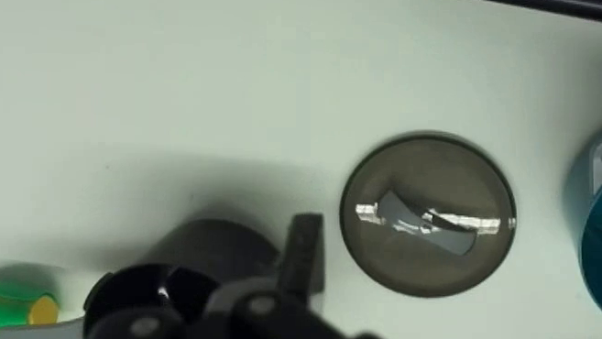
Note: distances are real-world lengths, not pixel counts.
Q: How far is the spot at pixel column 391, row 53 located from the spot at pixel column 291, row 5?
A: 7 centimetres
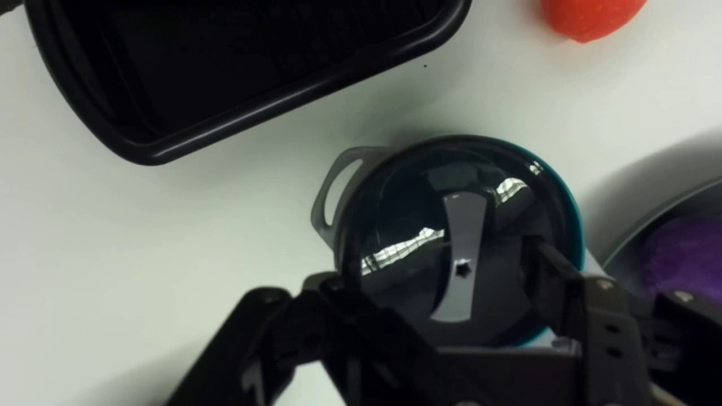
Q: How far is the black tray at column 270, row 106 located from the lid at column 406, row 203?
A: 11 centimetres
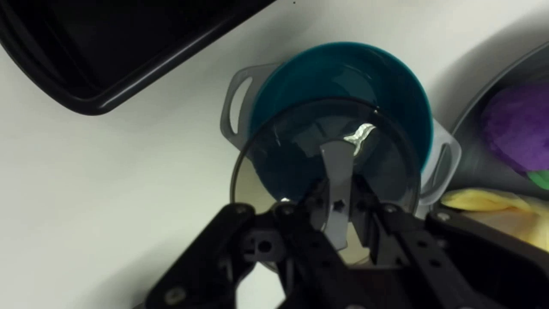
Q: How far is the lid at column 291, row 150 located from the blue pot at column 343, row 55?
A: 7 centimetres
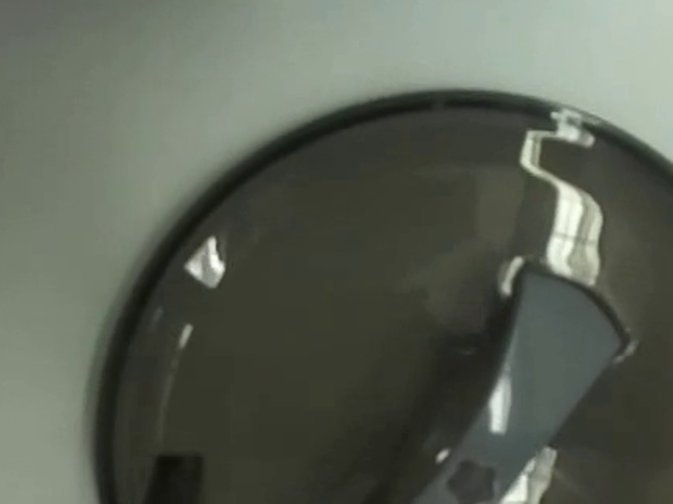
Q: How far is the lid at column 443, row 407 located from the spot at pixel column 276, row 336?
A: 3 centimetres
